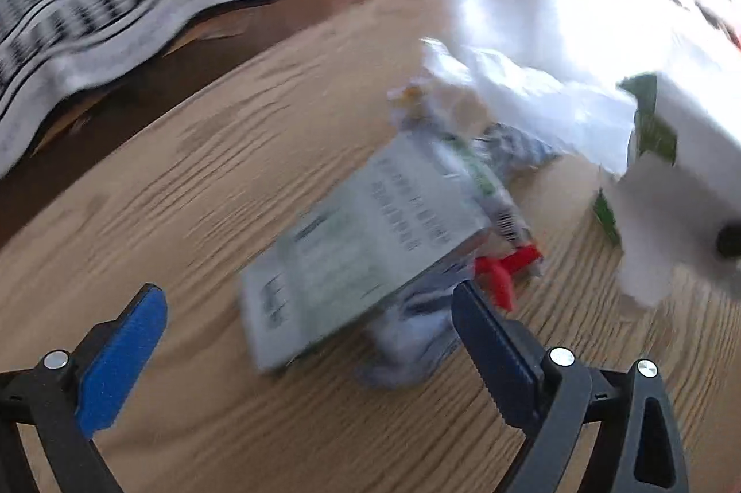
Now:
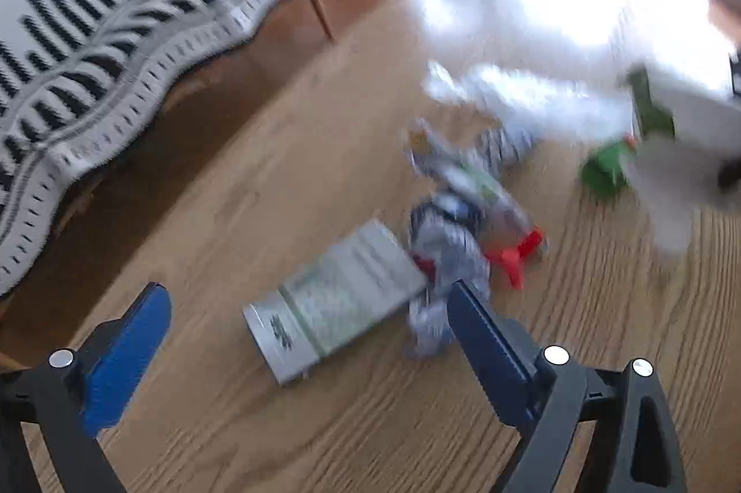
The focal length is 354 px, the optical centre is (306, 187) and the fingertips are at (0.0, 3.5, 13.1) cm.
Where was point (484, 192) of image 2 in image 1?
[481, 183]
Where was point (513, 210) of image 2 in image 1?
[511, 213]
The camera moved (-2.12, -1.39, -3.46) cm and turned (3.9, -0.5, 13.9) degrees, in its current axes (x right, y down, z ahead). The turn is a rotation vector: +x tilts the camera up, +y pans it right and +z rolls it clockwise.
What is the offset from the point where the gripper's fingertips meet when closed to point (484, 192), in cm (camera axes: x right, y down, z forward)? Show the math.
Match in image 1: (481, 183)
Lens distortion: too large to triangulate
Depth by eye ~ 17.7 cm
Right of the camera ~ 9.7 cm
Down from the camera ~ 0.3 cm
Offset = (right, down, depth) - fingertips = (9.7, 0.3, 17.7) - (0.0, 3.5, 13.1) = (9.7, -3.2, 4.6) cm
If I closed now, would that point be between the fingertips? no
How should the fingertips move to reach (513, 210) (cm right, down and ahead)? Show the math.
Match in image 1: (511, 213)
Lens distortion: too large to triangulate
Depth by eye ~ 17.2 cm
Right of the camera ~ 11.5 cm
Down from the camera ~ 1.2 cm
Offset = (right, down, depth) - fingertips = (11.5, 1.2, 17.2) - (0.0, 3.5, 13.1) = (11.5, -2.3, 4.1) cm
If I closed now, would that point be between the fingertips? no
